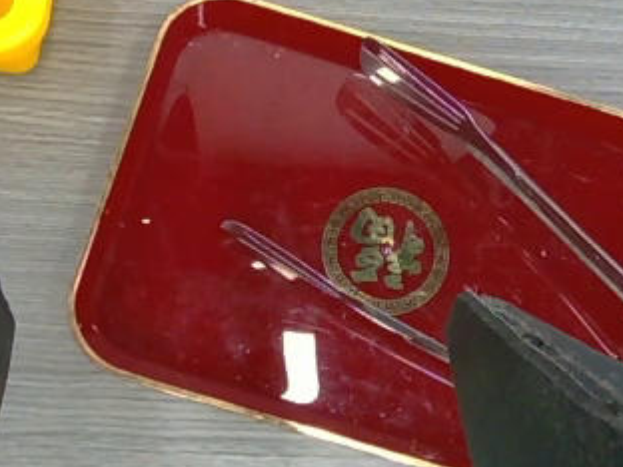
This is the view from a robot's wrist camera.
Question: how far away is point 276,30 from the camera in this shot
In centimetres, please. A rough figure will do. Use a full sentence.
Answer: The depth of point 276,30 is 34 cm.

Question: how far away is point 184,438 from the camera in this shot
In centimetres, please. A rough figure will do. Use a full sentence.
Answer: The depth of point 184,438 is 32 cm.

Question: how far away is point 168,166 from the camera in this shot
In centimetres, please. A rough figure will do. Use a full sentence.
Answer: The depth of point 168,166 is 33 cm.

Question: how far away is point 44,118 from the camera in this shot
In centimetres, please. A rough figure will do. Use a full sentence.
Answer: The depth of point 44,118 is 33 cm.

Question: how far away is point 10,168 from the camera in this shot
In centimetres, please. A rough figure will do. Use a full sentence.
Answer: The depth of point 10,168 is 33 cm.

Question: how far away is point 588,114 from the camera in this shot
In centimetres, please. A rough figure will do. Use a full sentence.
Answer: The depth of point 588,114 is 35 cm.

